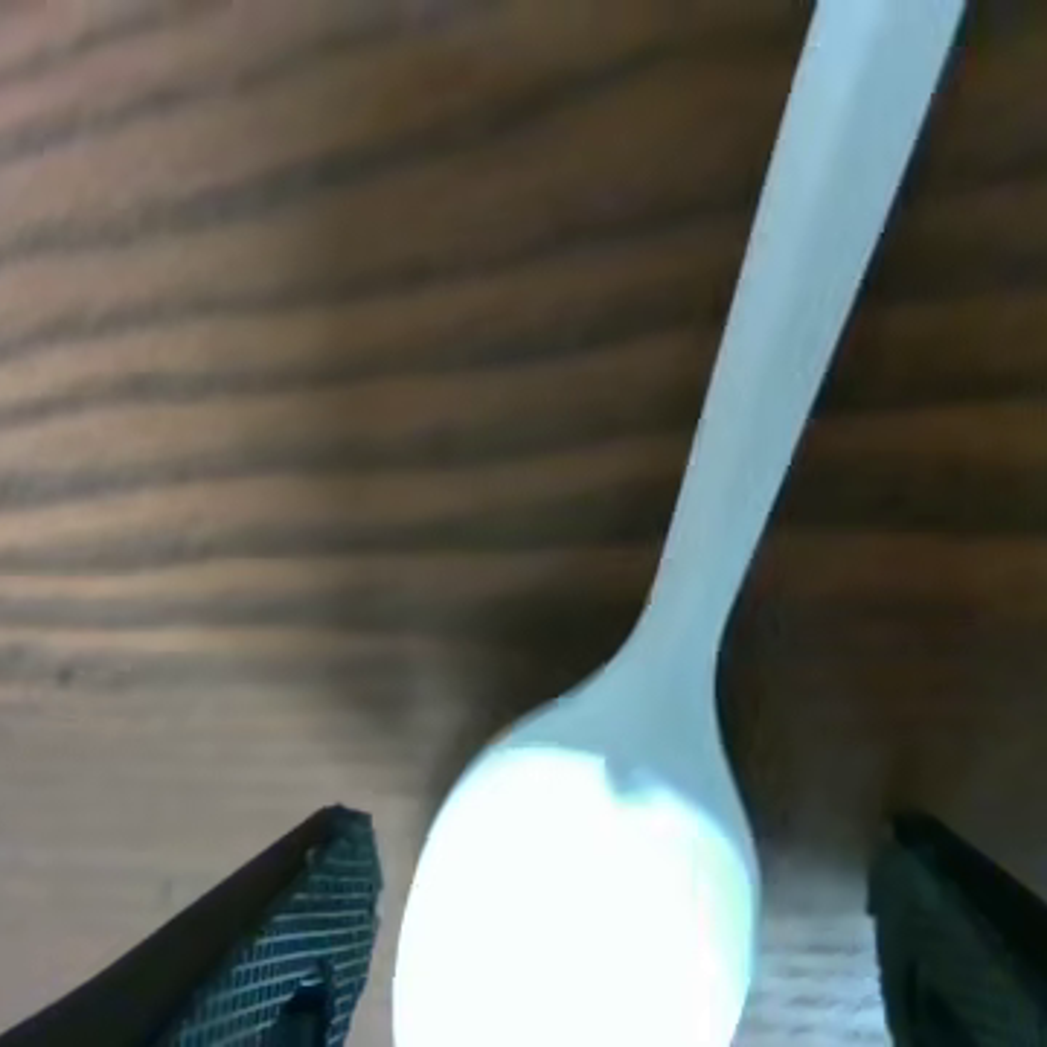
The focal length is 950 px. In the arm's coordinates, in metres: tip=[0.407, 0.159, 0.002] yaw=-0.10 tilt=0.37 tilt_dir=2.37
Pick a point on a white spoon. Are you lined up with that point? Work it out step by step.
White spoon: pixel (583, 914)
Spot straight below the gripper: (601, 859)
Offset right in the image ≈ 0.000 m
Offset up in the image ≈ -0.003 m
Image right, in the arm's axes = (cos(yaw), sin(yaw)) = (cos(-0.10), sin(-0.10)) = (0.995, -0.100)
Image up, in the arm's axes = (-sin(yaw), cos(yaw)) = (0.100, 0.995)
Move = offset right · image right + offset up · image up = 0.000 · (0.995, -0.100) + (-0.003) · (0.100, 0.995) = (0.000, -0.003) m
Target = tip + move = (0.407, 0.159) + (0.000, -0.003) = (0.407, 0.156) m
Distance to move = √(0.000² + (-0.003)²) = 0.003 m
Lined up (within 0.02 m)? 0.003 < 0.02, so yes
